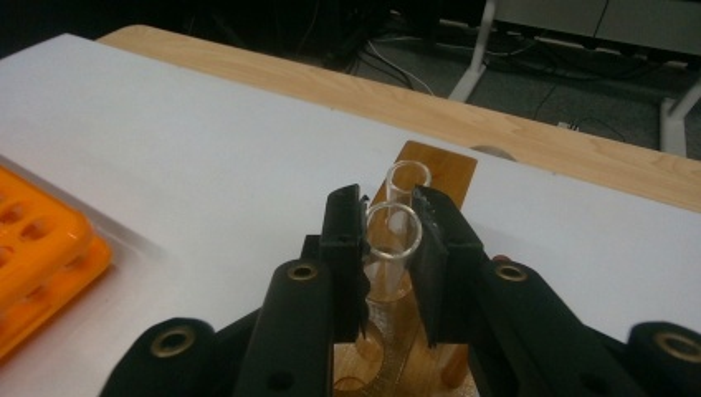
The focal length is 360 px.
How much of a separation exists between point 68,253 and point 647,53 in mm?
2154

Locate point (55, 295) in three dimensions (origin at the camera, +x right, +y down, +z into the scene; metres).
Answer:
(-0.160, 0.053, 0.194)

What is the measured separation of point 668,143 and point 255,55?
1459mm

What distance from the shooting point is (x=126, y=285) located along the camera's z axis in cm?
21.9

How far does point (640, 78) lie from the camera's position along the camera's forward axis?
1.576m

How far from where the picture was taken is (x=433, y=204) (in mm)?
92

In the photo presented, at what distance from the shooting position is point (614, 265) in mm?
225

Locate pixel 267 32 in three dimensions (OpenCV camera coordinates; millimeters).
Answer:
(-333, -666, 1439)

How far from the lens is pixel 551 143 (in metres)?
0.338

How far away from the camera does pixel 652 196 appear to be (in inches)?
11.43

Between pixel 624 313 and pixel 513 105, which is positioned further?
pixel 513 105

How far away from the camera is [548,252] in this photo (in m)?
0.233

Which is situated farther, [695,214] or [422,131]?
[422,131]

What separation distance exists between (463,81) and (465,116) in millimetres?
1250

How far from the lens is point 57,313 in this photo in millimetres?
207

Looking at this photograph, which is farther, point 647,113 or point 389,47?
point 389,47

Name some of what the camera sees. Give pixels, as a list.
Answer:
- clear uncapped tube (392, 248)

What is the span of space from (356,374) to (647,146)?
5.158 ft
